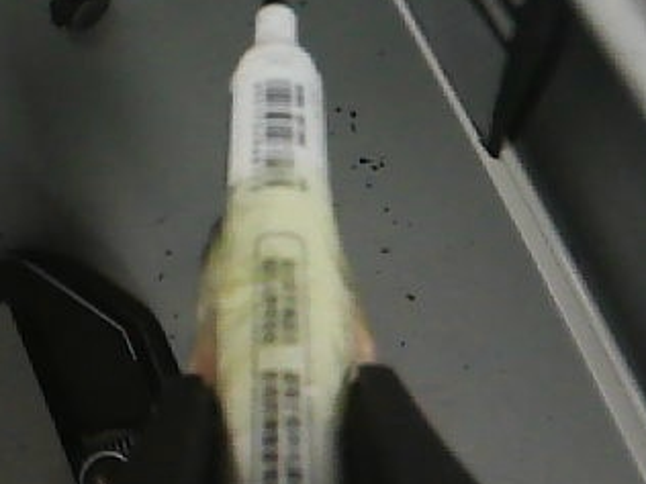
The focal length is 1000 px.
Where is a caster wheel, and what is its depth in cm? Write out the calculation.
Pixel: (76, 11)
Endpoints: (51, 18), (108, 1)
Apparent size = sqrt((108 - 51)**2 + (18 - 1)**2) = 59 px
Physical size ~ 6.8 cm
Depth = focal length * physical size / apparent size = 1000 * 6.8 / 59 = 115.3 cm
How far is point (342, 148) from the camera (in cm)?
107.8
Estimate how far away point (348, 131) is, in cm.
108.1
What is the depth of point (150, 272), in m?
1.072
